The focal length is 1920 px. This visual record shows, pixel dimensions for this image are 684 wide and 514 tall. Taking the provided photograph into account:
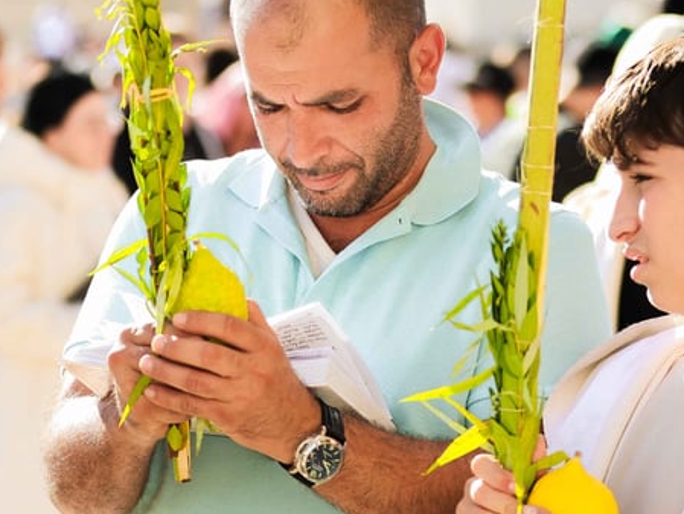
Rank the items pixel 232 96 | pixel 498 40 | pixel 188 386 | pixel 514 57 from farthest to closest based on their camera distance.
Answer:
pixel 498 40 > pixel 514 57 > pixel 232 96 > pixel 188 386

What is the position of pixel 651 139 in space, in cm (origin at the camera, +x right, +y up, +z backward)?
(36, 14, -222)

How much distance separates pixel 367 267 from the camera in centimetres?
248

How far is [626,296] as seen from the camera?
12.3 feet

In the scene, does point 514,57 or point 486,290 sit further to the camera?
point 514,57

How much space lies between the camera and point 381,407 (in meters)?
2.30

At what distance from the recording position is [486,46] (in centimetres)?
4108

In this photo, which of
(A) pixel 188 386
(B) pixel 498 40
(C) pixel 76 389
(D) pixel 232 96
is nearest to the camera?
(A) pixel 188 386

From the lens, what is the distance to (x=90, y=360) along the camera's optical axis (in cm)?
235

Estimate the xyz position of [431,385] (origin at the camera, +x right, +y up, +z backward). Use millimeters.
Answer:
(113, -160, -2400)

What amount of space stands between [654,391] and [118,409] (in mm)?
649

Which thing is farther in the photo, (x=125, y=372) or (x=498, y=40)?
(x=498, y=40)

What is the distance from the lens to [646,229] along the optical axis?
7.27 feet

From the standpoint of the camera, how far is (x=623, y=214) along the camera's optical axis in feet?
7.34

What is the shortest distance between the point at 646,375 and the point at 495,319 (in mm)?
345

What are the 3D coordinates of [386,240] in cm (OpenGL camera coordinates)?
(6, 2, -249)

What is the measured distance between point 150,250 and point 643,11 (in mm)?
10923

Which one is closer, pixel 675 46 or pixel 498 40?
pixel 675 46

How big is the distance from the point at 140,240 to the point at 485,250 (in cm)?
44

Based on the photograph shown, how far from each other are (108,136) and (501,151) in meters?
1.21

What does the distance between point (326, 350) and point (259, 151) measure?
0.48 m

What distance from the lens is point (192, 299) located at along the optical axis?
85.9 inches

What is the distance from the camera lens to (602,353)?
237cm
